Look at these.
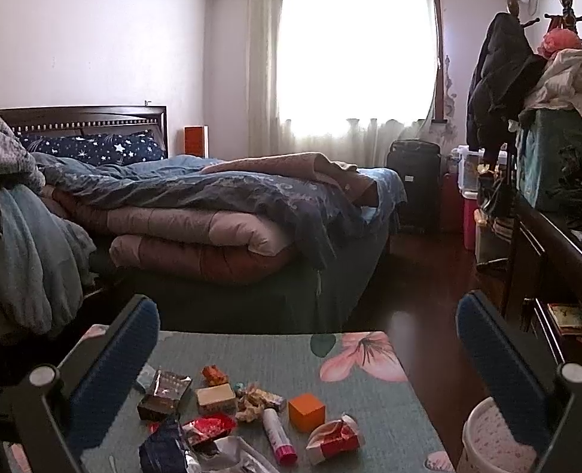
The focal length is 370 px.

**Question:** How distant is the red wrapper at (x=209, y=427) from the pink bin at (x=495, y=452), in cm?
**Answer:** 57.7

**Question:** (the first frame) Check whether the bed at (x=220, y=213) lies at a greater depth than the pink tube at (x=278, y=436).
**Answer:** Yes

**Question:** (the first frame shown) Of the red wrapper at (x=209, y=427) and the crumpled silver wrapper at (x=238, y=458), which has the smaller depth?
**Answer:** crumpled silver wrapper

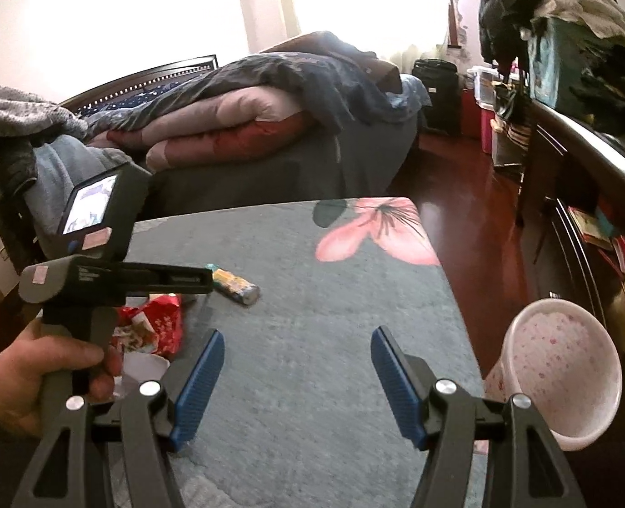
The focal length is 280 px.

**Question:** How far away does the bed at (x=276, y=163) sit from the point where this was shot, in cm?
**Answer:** 58.2

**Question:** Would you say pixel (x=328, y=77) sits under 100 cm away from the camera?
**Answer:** Yes

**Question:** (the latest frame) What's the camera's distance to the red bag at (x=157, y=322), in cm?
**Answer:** 23.4

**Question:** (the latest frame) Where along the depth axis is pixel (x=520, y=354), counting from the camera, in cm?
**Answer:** 27.9

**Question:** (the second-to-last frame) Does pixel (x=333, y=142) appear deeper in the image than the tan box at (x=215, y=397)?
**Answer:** Yes

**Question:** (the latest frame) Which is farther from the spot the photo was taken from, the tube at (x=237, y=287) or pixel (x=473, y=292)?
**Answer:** pixel (x=473, y=292)

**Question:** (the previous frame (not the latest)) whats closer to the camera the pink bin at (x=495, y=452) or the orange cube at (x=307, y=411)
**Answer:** orange cube

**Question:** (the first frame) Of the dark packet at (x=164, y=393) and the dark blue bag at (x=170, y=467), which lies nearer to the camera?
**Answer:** dark blue bag

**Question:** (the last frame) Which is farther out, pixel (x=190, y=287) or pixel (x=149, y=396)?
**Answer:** pixel (x=190, y=287)

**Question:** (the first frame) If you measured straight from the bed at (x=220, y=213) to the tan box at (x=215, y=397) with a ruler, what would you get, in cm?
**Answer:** 50.1

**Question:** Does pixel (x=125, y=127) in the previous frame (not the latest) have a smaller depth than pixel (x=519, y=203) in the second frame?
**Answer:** No

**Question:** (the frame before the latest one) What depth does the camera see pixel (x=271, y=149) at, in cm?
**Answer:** 355.5

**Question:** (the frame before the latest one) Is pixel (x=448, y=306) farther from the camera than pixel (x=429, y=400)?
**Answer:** Yes

